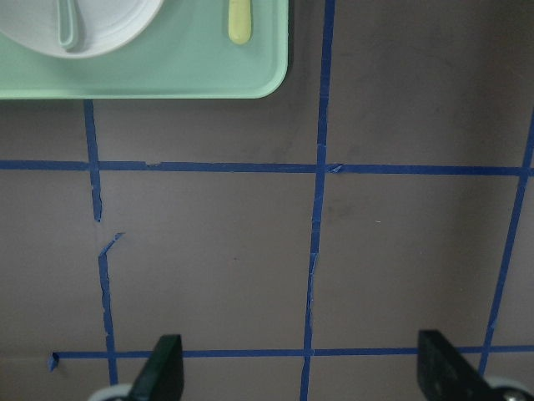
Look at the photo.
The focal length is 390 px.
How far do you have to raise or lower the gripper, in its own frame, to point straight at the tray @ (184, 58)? Up: 17.6 centimeters.
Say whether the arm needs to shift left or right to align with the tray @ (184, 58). Left.
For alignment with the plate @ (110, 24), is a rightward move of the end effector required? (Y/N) N.
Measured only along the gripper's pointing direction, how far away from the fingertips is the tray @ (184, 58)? 24.1 centimeters.
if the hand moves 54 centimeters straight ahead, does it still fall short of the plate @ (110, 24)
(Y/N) N.
